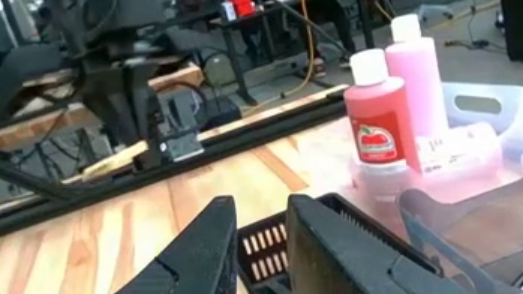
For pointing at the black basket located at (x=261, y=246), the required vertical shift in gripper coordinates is down.
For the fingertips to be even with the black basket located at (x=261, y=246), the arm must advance 0.27m.
